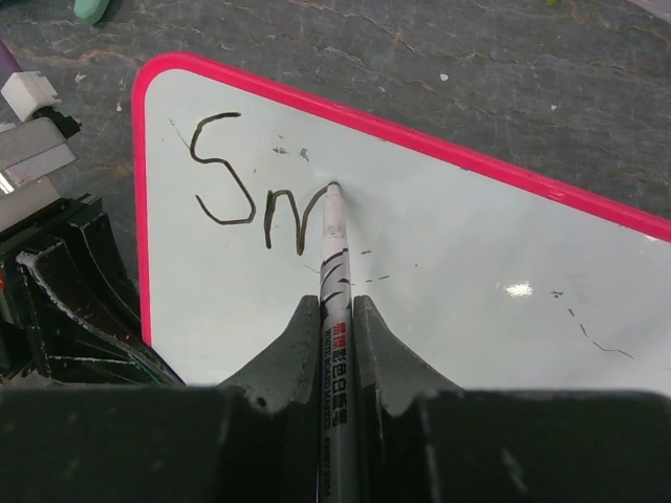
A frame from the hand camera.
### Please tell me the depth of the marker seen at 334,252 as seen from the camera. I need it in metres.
0.141m.

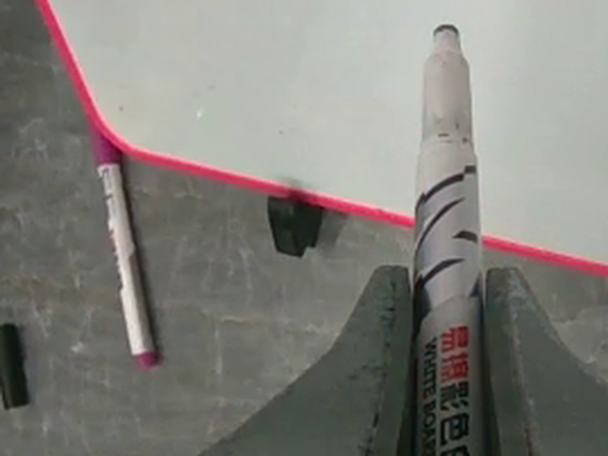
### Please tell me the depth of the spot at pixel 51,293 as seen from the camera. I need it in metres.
0.524m.

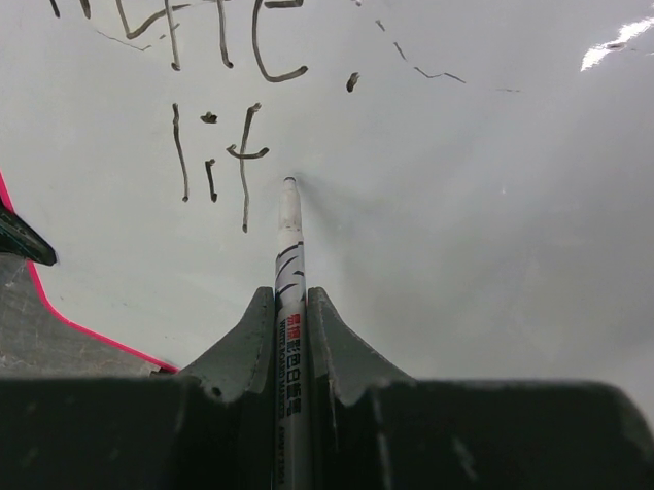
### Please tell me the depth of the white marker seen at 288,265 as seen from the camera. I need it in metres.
0.137m.

